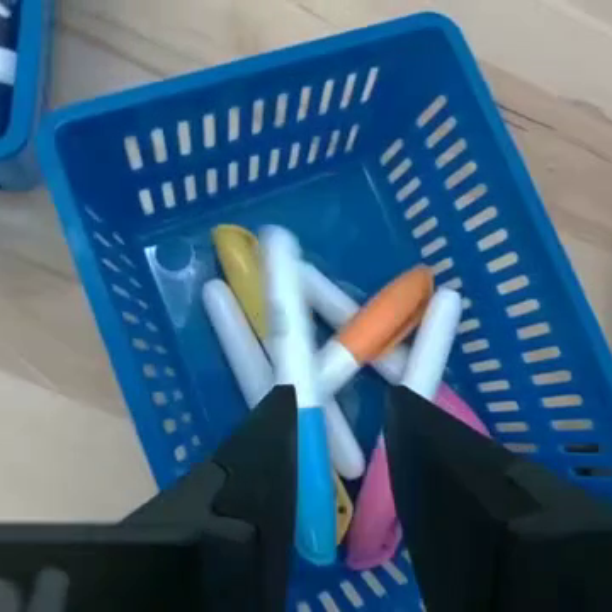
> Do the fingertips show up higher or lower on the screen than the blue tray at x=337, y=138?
lower
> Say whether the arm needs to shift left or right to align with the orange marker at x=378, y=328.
right
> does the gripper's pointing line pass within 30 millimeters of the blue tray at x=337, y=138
nope
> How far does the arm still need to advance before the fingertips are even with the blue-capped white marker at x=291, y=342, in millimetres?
44 millimeters
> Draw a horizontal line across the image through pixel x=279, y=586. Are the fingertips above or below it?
above
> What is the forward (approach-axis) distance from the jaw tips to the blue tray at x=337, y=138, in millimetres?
93 millimeters
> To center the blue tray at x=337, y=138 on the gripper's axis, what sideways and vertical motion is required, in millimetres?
right by 5 millimeters and up by 45 millimeters
